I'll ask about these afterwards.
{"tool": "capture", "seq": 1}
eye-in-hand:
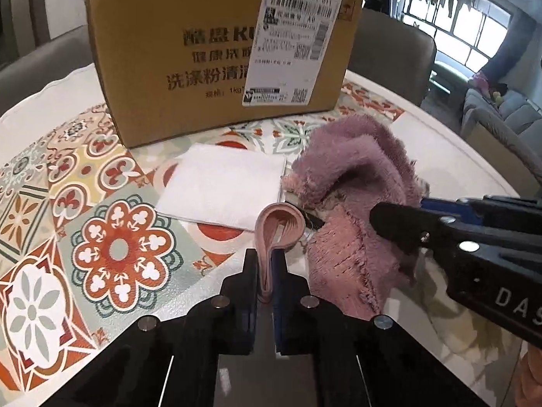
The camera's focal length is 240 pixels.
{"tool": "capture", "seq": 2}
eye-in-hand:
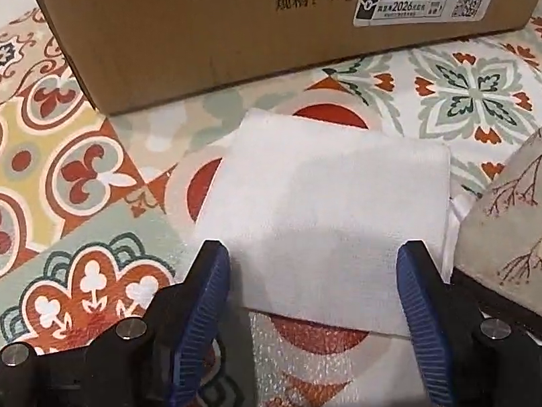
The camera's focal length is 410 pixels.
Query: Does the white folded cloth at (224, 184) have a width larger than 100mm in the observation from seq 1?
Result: No.
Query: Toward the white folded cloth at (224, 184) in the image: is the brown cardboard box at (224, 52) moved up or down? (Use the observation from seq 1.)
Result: down
